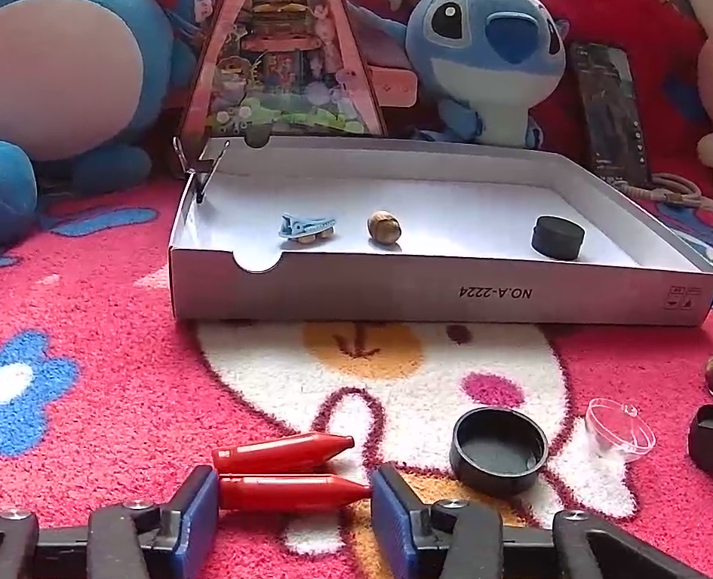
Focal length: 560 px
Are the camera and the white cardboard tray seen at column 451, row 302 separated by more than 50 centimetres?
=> No.
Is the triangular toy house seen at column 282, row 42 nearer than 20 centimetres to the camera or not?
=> No.
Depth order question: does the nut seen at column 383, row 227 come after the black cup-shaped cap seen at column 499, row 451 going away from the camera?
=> Yes.
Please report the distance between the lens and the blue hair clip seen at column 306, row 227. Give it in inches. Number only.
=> 12.8
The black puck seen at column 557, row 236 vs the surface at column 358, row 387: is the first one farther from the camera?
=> Yes.
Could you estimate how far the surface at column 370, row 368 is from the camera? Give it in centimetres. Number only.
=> 22.8
